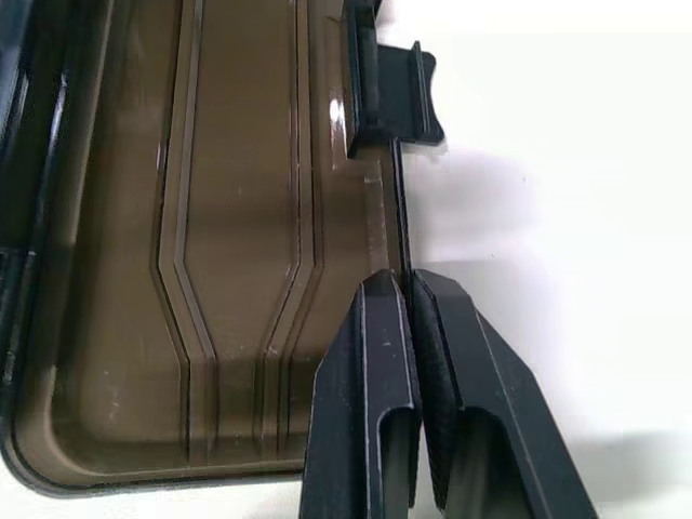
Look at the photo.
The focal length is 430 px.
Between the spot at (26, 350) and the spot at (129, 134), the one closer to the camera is the spot at (26, 350).
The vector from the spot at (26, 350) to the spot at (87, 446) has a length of 2.4 centimeters.
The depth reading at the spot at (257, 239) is 10.5 centimeters.
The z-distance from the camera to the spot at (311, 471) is 5.5 centimeters.
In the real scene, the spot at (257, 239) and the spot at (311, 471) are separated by 6.2 centimeters, point to point.
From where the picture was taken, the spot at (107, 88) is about 11.3 centimeters away.
